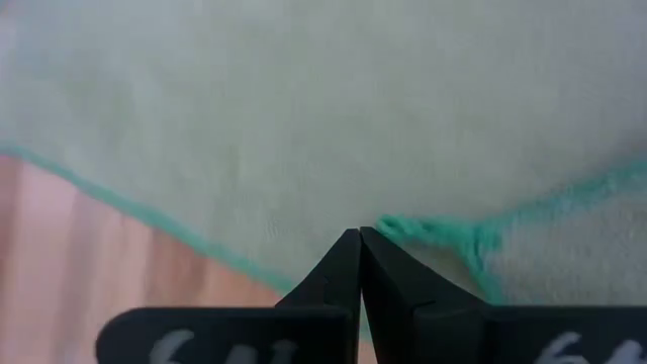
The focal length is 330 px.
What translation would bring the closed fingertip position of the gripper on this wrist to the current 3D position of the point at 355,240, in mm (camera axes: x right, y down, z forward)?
(-2, -4, -16)

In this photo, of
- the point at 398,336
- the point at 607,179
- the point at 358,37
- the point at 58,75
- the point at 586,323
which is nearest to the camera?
the point at 586,323

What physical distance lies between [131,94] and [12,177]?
100 millimetres

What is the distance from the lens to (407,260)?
79 millimetres

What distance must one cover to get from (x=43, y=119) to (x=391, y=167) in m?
0.188

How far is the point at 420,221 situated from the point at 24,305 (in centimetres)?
21.8

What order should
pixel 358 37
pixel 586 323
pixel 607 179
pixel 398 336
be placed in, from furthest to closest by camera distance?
pixel 358 37, pixel 607 179, pixel 398 336, pixel 586 323

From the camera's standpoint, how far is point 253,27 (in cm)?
12.9

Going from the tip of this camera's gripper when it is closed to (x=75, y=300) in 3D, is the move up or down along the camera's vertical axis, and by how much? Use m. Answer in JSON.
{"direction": "down", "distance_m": 0.040}

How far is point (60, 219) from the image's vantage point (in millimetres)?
170

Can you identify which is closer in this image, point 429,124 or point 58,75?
point 429,124

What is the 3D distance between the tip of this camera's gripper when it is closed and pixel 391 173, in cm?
2.6

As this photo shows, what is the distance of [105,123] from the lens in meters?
0.158

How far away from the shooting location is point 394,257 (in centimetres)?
8.1

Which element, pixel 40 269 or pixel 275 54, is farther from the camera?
pixel 40 269

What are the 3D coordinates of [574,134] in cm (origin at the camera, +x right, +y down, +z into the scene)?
(7.2, -1.5, 9.3)

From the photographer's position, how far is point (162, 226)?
0.146 meters

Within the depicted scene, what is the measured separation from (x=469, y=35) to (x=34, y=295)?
0.243 meters

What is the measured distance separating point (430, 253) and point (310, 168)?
51 mm

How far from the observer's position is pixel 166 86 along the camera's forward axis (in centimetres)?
14.5

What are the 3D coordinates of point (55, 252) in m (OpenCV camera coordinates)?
(-0.144, 0.035, 0.171)

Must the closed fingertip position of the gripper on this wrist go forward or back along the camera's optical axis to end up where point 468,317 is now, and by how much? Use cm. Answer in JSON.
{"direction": "back", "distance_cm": 7.1}

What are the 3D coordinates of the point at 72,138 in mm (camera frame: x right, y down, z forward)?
(-131, -25, 166)

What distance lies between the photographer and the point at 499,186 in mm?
100

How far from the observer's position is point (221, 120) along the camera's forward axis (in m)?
0.135

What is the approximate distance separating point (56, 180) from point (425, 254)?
0.188 m

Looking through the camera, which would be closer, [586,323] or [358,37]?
[586,323]
